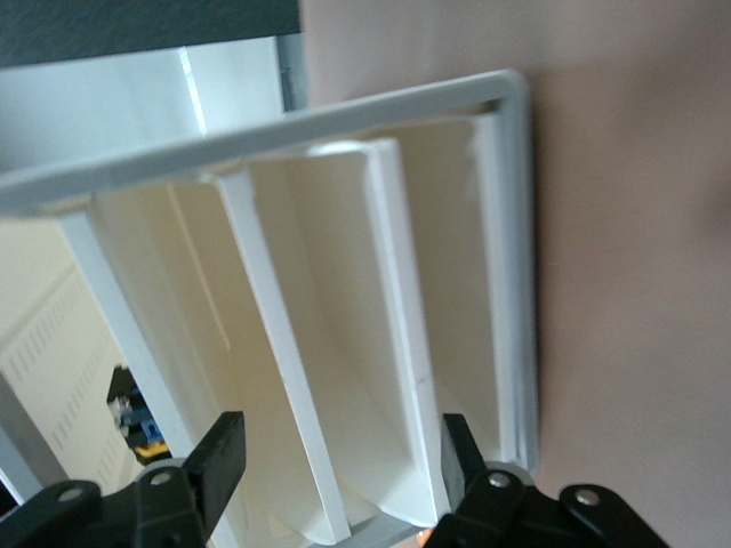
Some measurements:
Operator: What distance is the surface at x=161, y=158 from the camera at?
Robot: approximately 178 mm
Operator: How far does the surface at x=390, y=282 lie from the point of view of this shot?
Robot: approximately 229 mm
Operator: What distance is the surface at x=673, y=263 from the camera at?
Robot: approximately 184 mm
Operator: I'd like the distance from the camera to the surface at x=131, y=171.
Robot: approximately 176 mm
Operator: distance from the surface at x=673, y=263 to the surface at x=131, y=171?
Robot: approximately 226 mm
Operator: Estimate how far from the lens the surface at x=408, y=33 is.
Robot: approximately 339 mm
